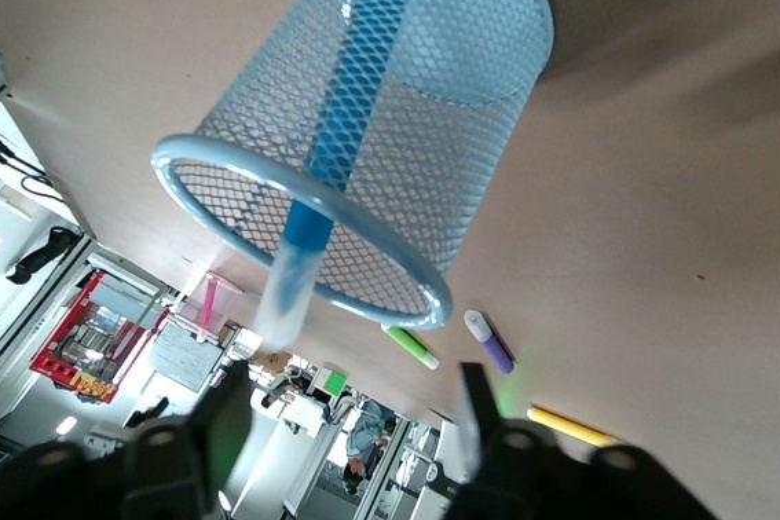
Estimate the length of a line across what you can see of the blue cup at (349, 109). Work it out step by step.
True size ≈ 7.3 cm
Edges: (268, 38), (471, 218)
Apparent size = sqrt((471 - 268)^2 + (218 - 38)^2) = 271 px
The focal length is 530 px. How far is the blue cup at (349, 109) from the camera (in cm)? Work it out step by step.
Depth = focal length * true size / apparent size = 530 * 7.3 / 271 = 14.3 cm
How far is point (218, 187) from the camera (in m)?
0.16
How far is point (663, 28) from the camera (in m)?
0.15
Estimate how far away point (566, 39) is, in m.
0.17
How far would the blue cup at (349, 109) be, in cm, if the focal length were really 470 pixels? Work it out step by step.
Depth = focal length * true size / apparent size = 470 * 7.3 / 271 = 12.7 cm
